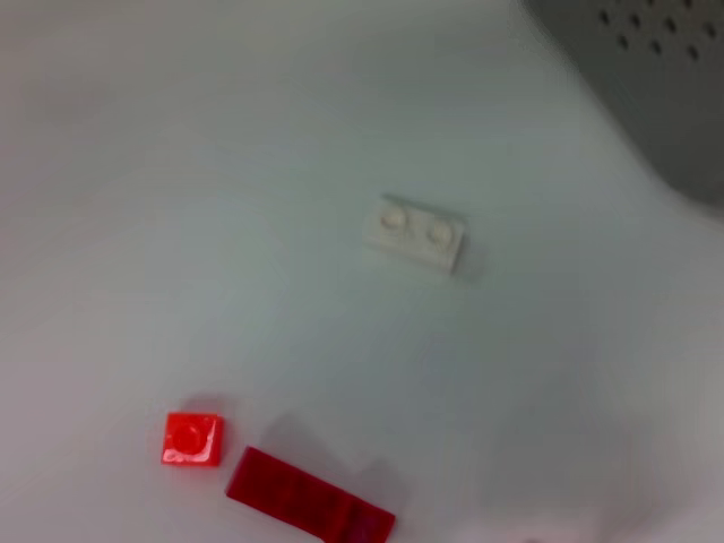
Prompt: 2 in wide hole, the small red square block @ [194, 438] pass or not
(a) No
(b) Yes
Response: b

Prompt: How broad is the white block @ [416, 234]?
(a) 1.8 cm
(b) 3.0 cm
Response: a

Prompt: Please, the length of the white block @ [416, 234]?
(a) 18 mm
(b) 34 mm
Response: b

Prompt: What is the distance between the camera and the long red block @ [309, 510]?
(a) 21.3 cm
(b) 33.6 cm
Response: a

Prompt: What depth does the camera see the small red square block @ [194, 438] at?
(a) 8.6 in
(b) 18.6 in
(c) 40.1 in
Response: a

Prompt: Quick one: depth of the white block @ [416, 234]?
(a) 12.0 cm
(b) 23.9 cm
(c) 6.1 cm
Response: b

